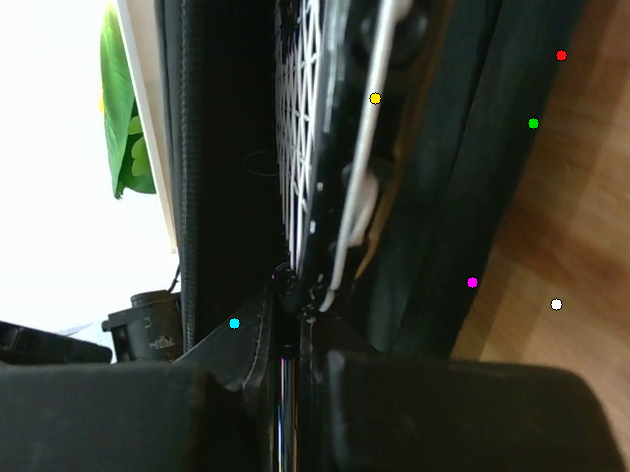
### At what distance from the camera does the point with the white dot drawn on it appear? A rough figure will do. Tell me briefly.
4 inches.

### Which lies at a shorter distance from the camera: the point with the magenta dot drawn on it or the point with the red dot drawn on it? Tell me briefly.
Looks like the point with the red dot drawn on it.

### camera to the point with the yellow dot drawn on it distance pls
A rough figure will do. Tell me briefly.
It's roughly 2 inches from the lens.

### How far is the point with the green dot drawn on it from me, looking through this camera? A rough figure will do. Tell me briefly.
I'd estimate 4 inches.

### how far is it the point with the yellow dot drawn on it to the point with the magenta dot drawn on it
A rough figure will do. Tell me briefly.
I get 3 inches.

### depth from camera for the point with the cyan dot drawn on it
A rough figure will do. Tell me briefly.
About 4 inches from the camera.

